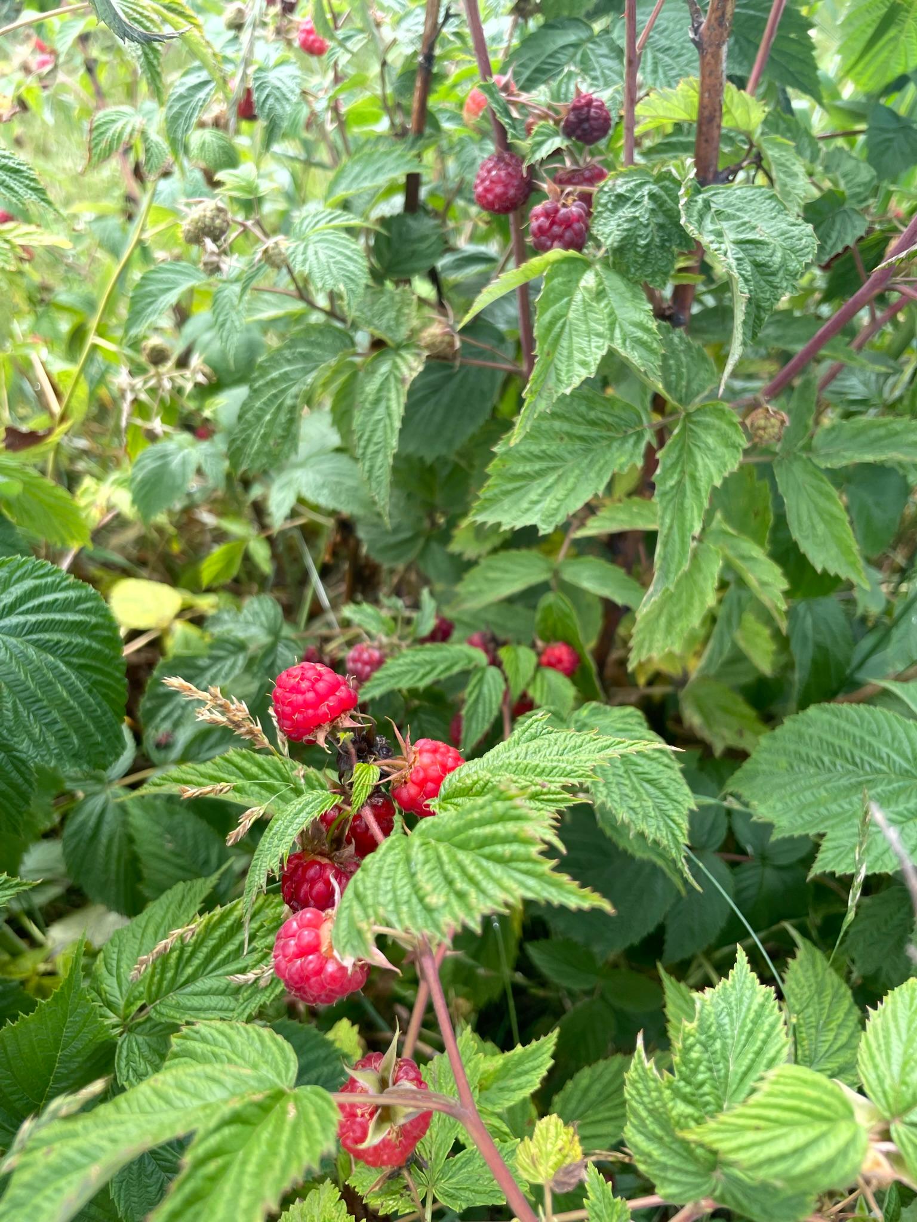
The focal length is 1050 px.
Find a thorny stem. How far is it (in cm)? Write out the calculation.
Pixel: (107, 298)
Opposite edges: (59, 423), (154, 185)
Span in the image = √((154 - 59)² + (423 - 185)²) = 256 px
True span ≈ 10.2 cm
Distance = focal length · true span / span in the image = 1050 · 10.2 / 256 = 41.8 cm
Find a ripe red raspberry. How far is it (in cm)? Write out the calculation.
Pixel: (368, 1112)
Opposite edges: (379, 1166), (382, 1054)
Span in the image = √((382 - 379)² + (1166 - 1054)²) = 112 px
True span ≈ 2.2 cm
Distance = focal length · true span / span in the image = 1050 · 2.2 / 112 = 20.6 cm
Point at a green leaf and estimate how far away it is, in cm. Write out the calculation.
Pixel: (454, 874)
Opposite edges: (339, 910), (551, 840)
Span in the image = √((551 - 339)² + (910 - 840)²) = 223 px
True span ≈ 3.8 cm
Distance = focal length · true span / span in the image = 1050 · 3.8 / 223 = 17.9 cm
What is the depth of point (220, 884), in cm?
31.8
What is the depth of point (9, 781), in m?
0.28
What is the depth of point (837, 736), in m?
0.32
